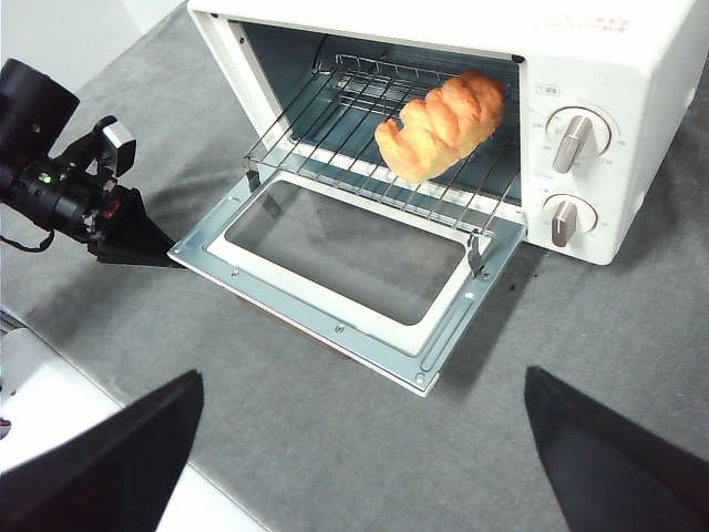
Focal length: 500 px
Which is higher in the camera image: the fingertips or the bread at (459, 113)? The bread at (459, 113).
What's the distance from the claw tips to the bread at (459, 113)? Approx. 0.300 metres.
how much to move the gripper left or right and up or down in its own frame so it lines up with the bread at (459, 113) 0.072 metres to the right, 0.042 metres up.
